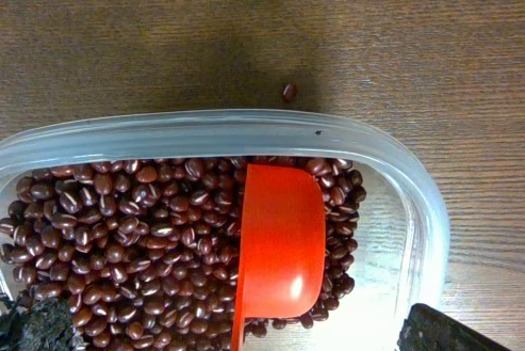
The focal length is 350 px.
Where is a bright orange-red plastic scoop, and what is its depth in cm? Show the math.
Location: (283, 213)
Endpoints: (239, 273), (320, 281)
Size in the image = √((320 − 239)² + (281 − 273)²) = 81 px
Actual size ≈ 2.8 cm
Depth = focal length × actual size ÷ size in the image = 350 × 2.8 ÷ 81 = 12.1 cm
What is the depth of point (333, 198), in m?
0.126
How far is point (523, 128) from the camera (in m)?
0.166
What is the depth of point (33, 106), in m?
0.166
